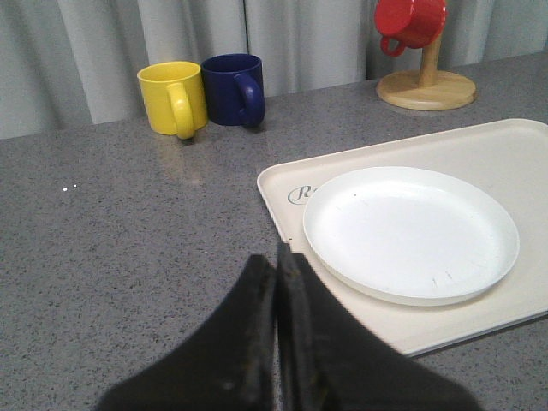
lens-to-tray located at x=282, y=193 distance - 46.6 centimeters
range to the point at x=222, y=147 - 56.4 centimeters
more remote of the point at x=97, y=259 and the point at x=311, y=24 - The point at x=311, y=24
